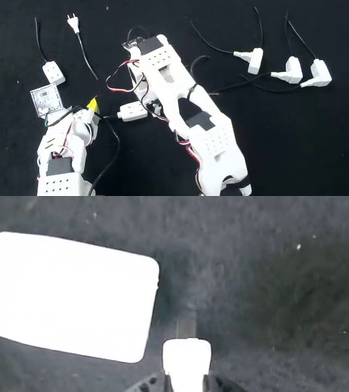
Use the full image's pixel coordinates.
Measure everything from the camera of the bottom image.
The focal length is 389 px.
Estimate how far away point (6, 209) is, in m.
0.11
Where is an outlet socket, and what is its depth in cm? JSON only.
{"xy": [60, 297], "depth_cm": 10.9}
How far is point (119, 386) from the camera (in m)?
0.15
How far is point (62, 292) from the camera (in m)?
0.11
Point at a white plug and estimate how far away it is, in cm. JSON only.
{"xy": [186, 360], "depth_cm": 12.2}
